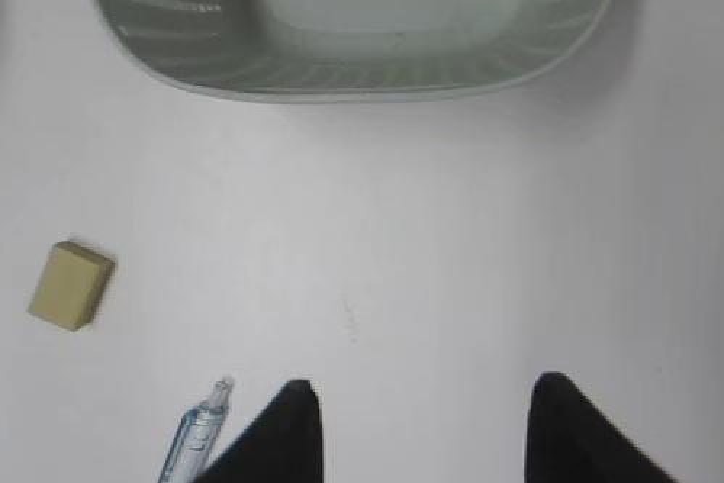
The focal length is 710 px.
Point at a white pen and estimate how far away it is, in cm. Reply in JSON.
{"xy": [199, 428], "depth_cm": 30.7}
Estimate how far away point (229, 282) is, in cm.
30.0
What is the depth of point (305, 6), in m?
0.274
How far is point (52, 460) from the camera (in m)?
0.319
